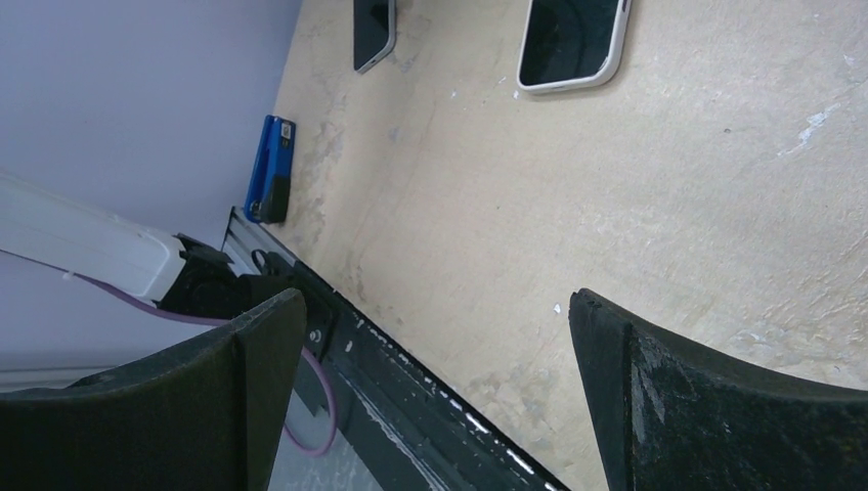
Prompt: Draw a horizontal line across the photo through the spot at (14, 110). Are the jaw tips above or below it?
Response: In the photo, the jaw tips are below the spot at (14, 110).

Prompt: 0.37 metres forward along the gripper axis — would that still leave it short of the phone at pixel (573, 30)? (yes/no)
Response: no

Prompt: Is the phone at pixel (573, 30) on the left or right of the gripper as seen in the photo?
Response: Right, I think.

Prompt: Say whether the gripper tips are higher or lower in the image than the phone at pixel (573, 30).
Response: In the image, the gripper tips appear lower than the phone at pixel (573, 30).

